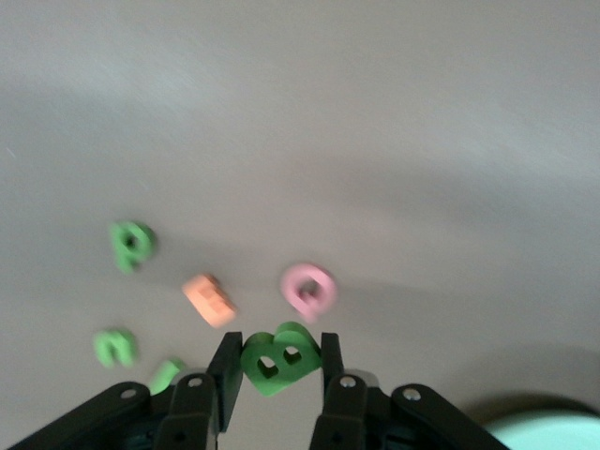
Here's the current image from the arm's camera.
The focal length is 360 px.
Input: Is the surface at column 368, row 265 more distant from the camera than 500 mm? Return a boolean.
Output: False
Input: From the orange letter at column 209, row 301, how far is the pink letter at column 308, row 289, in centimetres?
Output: 7.0 cm.
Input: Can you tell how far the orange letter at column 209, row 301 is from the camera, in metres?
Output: 0.252 m.
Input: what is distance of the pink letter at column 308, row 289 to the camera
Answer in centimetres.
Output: 25.6 cm.
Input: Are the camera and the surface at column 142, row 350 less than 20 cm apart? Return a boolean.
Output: False
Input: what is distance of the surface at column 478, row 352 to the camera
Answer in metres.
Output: 0.266 m.
